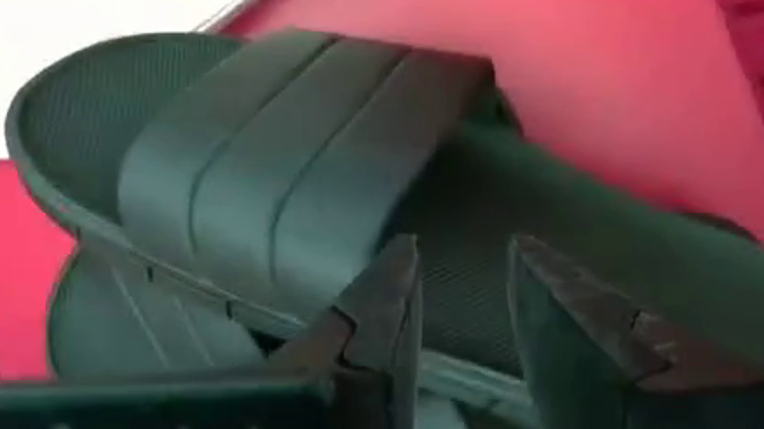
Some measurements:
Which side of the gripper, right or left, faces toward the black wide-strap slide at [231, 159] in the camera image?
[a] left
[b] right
a
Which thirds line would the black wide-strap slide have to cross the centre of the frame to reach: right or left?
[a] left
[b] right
b
